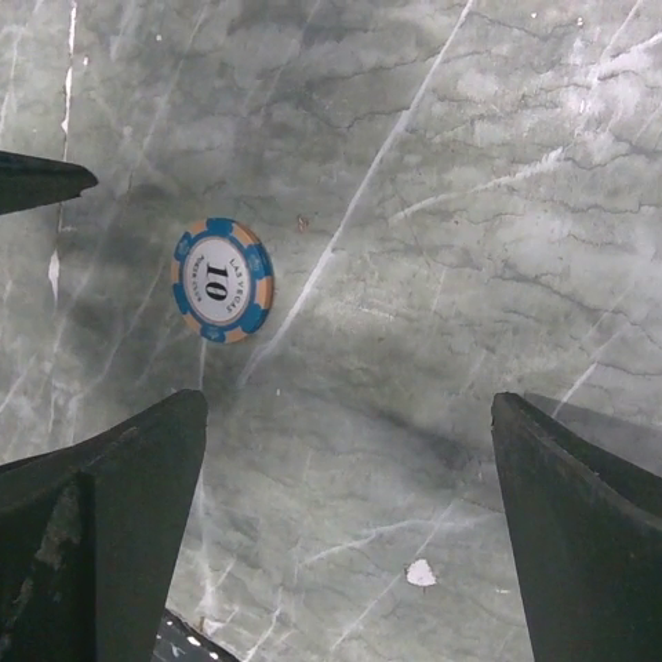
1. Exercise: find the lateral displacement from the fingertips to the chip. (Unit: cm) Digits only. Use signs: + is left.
4.1
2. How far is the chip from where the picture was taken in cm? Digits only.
18.8
